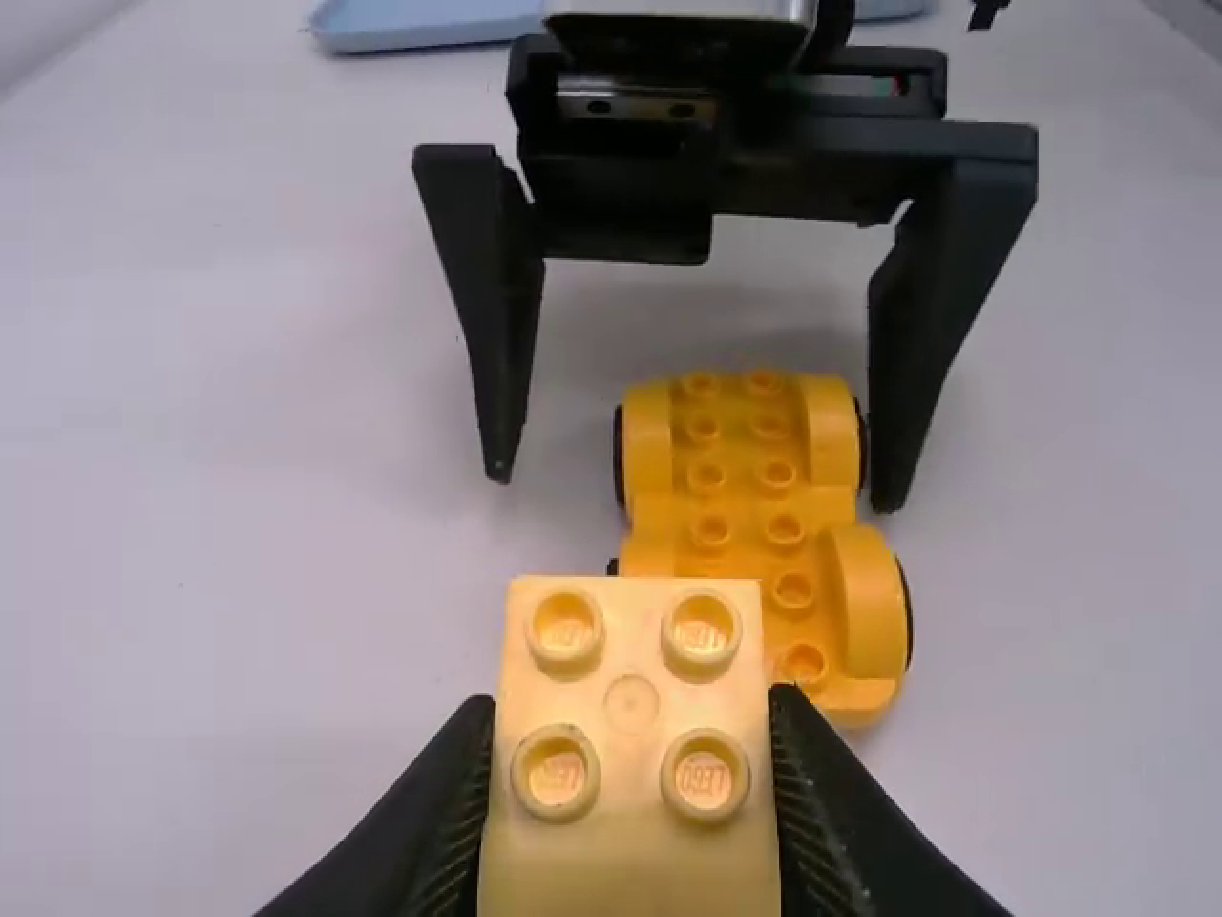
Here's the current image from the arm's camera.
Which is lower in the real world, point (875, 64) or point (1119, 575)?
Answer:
point (1119, 575)
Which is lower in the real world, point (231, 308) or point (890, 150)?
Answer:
point (231, 308)
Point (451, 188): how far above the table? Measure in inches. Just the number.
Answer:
3
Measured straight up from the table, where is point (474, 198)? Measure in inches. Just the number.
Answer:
3
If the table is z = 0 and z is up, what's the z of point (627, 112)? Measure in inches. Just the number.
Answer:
3
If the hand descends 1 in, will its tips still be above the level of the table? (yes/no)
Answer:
yes
